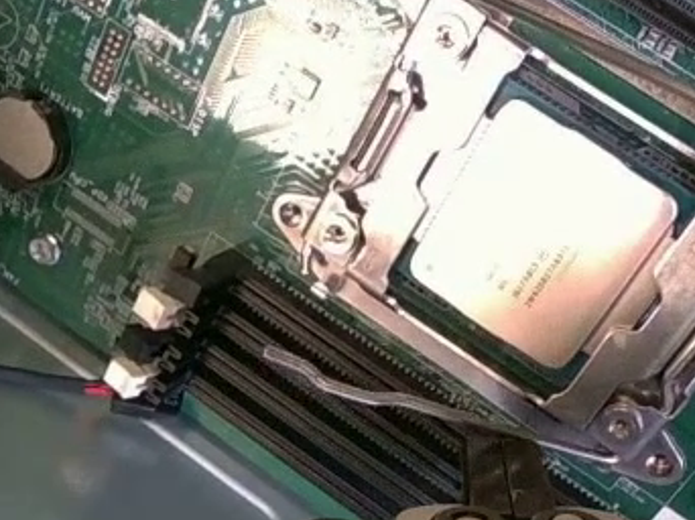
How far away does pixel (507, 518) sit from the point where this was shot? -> Close to 11.8 centimetres.
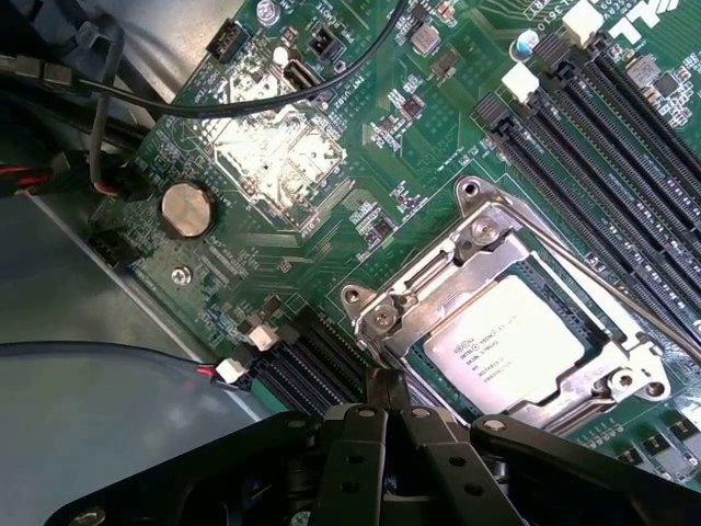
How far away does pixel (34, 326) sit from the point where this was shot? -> Close to 13.5 centimetres.
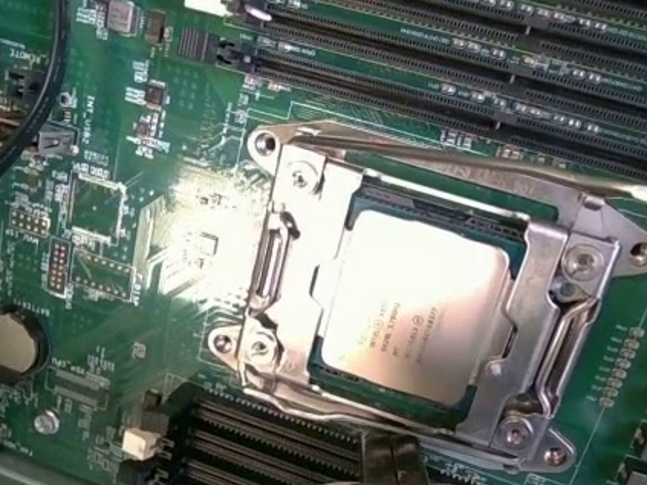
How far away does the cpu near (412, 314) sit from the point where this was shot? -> Close to 14.6 centimetres.
